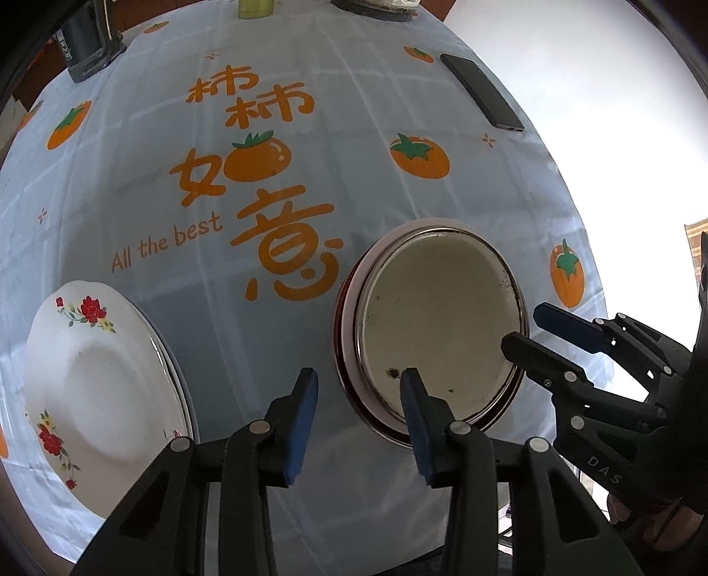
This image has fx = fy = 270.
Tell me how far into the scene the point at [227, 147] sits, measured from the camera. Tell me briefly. Around 7.2 inches.
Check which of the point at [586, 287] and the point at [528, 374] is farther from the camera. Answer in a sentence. The point at [586, 287], it's more distant.
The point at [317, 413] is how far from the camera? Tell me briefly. 6.9 inches.
